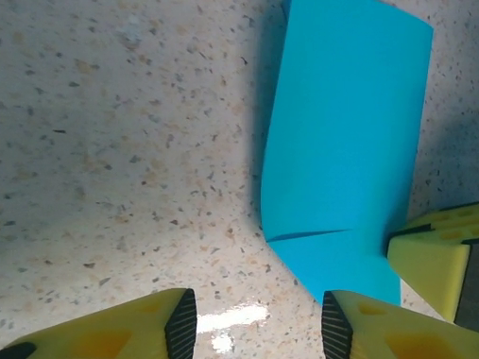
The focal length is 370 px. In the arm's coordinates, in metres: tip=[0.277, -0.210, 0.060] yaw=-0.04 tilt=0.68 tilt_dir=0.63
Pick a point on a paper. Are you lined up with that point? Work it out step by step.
Paper: pixel (349, 134)
Going straight down, the gripper lands at: (186, 255)
Offset right in the image ≈ 0.077 m
Offset up in the image ≈ 0.046 m
Image right, in the arm's axes = (cos(yaw), sin(yaw)) = (cos(-0.04), sin(-0.04)) = (0.999, -0.040)
Image up, in the arm's axes = (-sin(yaw), cos(yaw)) = (0.040, 0.999)
Move = offset right · image right + offset up · image up = 0.077 · (0.999, -0.040) + 0.046 · (0.040, 0.999) = (0.079, 0.043) m
New position = tip + move = (0.277, -0.210) + (0.079, 0.043) = (0.356, -0.167) m
Length of the move = √(0.079² + 0.043²) = 0.090 m
Lined up (within 0.02 m)? 0.090 ≥ 0.02, so no
